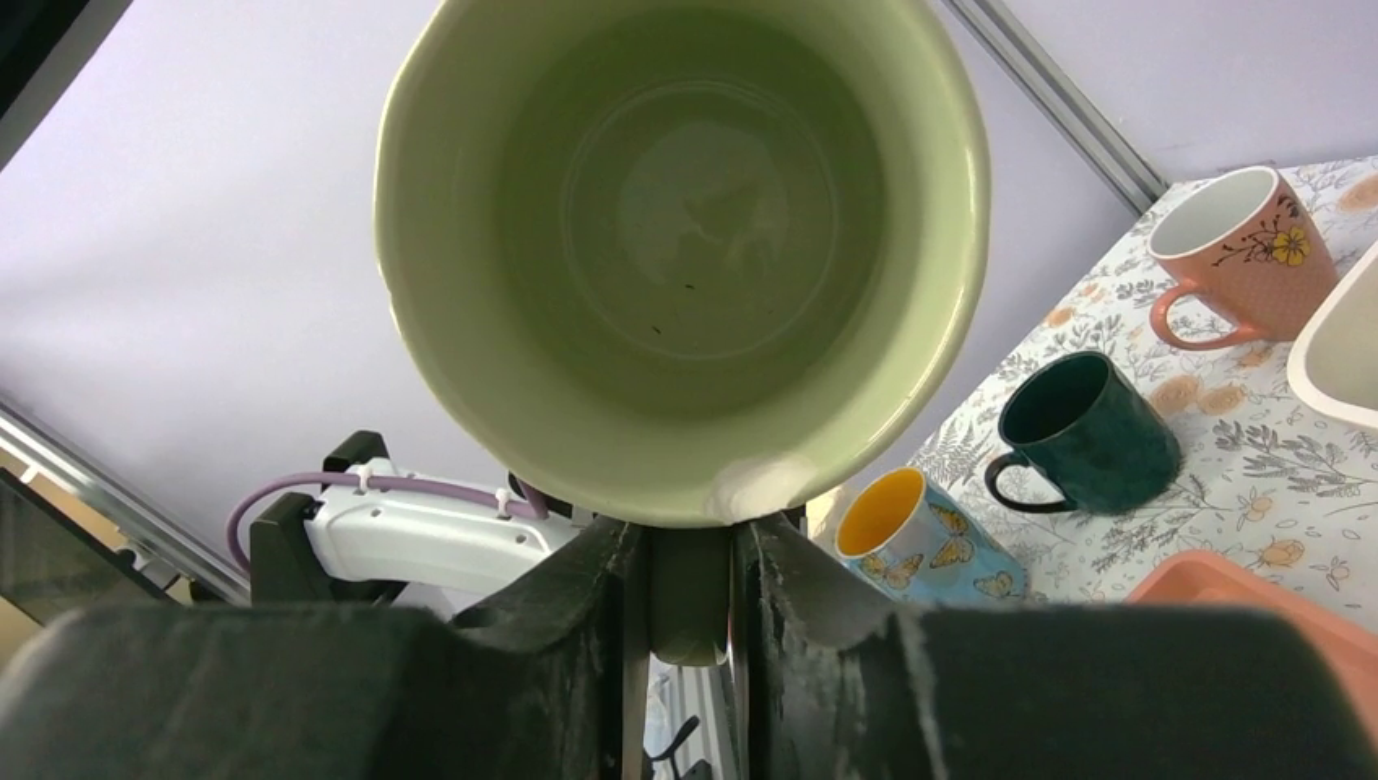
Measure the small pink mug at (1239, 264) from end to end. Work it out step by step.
True span ≈ 11.4 cm
Edge pixels: (1230, 173), (1248, 339)
Span in pixels = √((1248 − 1230)² + (339 − 173)²) = 167 px
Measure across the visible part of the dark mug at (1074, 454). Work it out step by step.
True span ≈ 11.0 cm
Edge pixels: (1017, 390), (1126, 511)
Span in pixels = √((1126 − 1017)² + (511 − 390)²) = 163 px
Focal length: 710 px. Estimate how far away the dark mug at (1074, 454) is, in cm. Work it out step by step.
Depth = focal length × true span / span in pixels = 710 × 11.0 / 163 = 47.9 cm
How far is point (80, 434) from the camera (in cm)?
77.7
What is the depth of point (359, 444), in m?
0.445
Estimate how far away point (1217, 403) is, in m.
0.485
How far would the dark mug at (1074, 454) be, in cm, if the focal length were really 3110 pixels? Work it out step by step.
Depth = focal length × true span / span in pixels = 3110 × 11.0 / 163 = 209.9 cm
